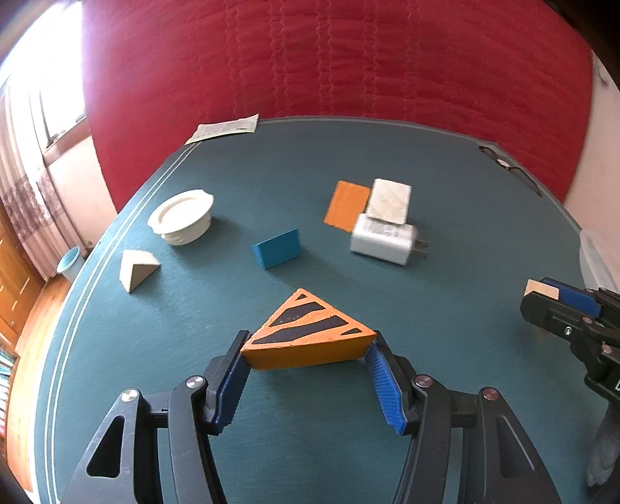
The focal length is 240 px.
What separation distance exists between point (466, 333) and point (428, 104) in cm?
54.6

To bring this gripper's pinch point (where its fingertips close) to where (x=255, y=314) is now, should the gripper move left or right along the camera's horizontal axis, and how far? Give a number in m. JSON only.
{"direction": "left", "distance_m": 0.035}

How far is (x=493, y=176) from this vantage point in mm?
293

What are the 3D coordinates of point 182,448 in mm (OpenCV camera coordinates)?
(-34, 46, 43)

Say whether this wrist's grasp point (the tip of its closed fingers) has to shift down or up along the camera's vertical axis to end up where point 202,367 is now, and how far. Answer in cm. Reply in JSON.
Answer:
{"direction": "down", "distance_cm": 2.2}

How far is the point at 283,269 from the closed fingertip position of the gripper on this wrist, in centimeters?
5.8

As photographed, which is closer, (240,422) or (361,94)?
(240,422)

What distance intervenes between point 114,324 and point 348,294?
182mm

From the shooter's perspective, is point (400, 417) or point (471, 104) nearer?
point (400, 417)

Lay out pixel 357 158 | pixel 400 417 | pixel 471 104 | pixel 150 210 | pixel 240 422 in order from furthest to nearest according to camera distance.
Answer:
pixel 471 104, pixel 357 158, pixel 150 210, pixel 240 422, pixel 400 417

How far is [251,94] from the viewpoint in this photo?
1.370ft

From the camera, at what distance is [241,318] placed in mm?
145

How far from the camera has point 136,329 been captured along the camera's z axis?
5.38 inches

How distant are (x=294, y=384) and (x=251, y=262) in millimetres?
95

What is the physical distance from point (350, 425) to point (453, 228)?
19.3cm

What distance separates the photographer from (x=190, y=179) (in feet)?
0.899

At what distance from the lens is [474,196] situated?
242 millimetres

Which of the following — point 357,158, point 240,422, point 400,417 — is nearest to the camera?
point 400,417

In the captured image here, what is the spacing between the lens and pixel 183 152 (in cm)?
35.1

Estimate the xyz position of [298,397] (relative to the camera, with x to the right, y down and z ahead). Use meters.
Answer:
(-0.007, 0.066, 0.113)

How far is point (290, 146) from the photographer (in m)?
0.324

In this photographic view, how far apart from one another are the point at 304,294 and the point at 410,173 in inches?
9.70

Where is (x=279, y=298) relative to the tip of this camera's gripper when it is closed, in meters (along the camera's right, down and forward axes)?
(-0.021, -0.018, 0.024)

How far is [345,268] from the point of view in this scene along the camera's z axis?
17.0 centimetres

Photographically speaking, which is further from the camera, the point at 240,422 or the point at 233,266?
the point at 233,266

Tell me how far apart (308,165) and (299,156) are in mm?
32

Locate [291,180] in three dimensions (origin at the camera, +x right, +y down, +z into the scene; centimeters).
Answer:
(-2.2, -10.3, 25.4)
